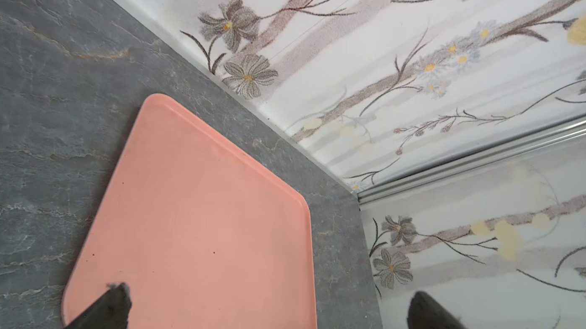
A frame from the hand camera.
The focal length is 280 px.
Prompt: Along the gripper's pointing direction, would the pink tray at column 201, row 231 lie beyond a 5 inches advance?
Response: Yes

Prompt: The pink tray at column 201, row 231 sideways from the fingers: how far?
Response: 3.2 inches to the left or so.

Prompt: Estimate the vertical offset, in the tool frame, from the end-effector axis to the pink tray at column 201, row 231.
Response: You'd move 6.7 inches down.

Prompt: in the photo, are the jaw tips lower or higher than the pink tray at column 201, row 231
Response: In the photo, the jaw tips appear lower than the pink tray at column 201, row 231.

